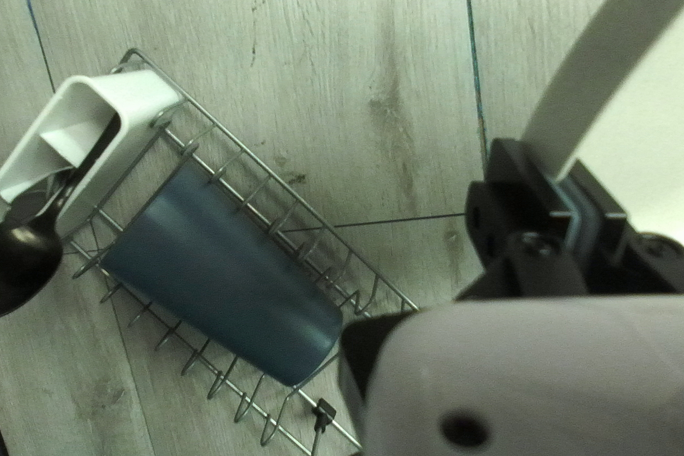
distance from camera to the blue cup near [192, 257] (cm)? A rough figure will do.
about 33 cm
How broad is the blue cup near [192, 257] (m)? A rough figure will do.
about 0.07 m
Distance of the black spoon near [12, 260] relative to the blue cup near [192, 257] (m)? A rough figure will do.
about 0.10 m
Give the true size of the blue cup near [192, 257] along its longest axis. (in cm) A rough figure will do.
about 15 cm
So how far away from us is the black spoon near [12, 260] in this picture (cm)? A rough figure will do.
about 29 cm
